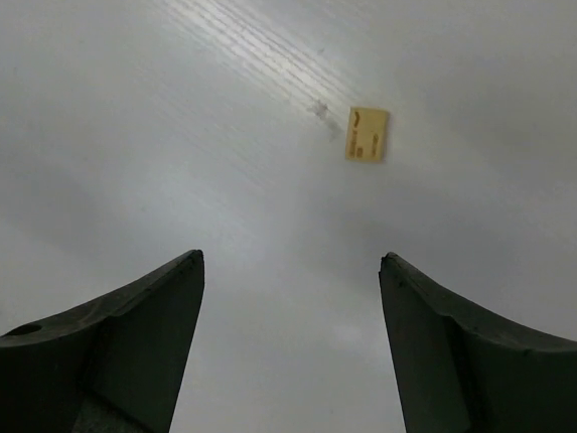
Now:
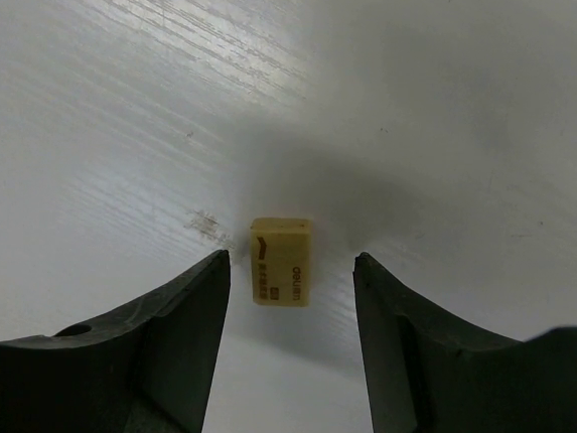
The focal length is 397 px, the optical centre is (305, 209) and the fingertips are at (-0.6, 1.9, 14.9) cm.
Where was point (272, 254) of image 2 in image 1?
[362, 124]
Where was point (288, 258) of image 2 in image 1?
[372, 127]
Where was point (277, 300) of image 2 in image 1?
[360, 157]
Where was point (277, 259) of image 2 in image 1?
[364, 127]
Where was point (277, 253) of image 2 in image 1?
[365, 123]
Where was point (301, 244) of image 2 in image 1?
[381, 119]
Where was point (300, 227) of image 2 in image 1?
[381, 110]
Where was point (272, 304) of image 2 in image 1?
[357, 160]
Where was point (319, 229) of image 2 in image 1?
[393, 118]
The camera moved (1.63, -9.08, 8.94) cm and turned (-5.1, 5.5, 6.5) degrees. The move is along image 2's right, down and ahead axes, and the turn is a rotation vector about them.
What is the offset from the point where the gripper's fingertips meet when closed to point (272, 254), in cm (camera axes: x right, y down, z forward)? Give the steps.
Same point in image 1: (362, 124)
Lens distortion: small
Corrected for the turn = (362, 124) rotated by (5.1, -5.5, -6.5) degrees = (312, 83)
Disparity in y = 83 - 254 = -171 px
Pixels from centre = 83 - 209 = -126 px
Depth = (focal length * move down - pixels from centre * move ahead) / disparity = (397 * (-9.08) - (-126) * 8.94) / (-171) = (-3604.76 - (-1126.44)) / (-171) = -2478.32 / (-171) = 14.5 cm
Right of the camera = (x - centre x) * depth / focal length = (272 - 305) * 14.5 / 397 = -1.2 cm
Down from the camera = (y - centre y) * depth / focal length = (254 - 209) * 14.5 / 397 = 1.6 cm
Offset = (right, down, depth) - fingertips = (-1.2, 1.6, 14.5) - (-0.6, 1.9, 14.9) = (-0.6, -0.3, -0.4) cm
Would the fingertips close on that exact spot? yes
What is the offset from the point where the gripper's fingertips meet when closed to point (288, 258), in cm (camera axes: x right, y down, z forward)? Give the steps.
Same point in image 1: (372, 127)
Lens distortion: small
Corrected for the turn = (372, 127) rotated by (5.1, -5.5, -6.5) degrees = (323, 85)
Disparity in y = 85 - 258 = -173 px
Pixels from centre = 85 - 209 = -124 px
Depth = (focal length * move down - pixels from centre * move ahead) / disparity = (397 * (-9.08) - (-124) * 8.94) / (-173) = (-3604.76 - (-1108.56)) / (-173) = -2496.2 / (-173) = 14.4 cm
Right of the camera = (x - centre x) * depth / focal length = (288 - 305) * 14.4 / 397 = -0.6 cm
Down from the camera = (y - centre y) * depth / focal length = (258 - 209) * 14.4 / 397 = 1.8 cm
Offset = (right, down, depth) - fingertips = (-0.6, 1.8, 14.4) - (-0.6, 1.9, 14.9) = (0.0, -0.1, -0.5) cm
Would the fingertips close on that exact spot? yes
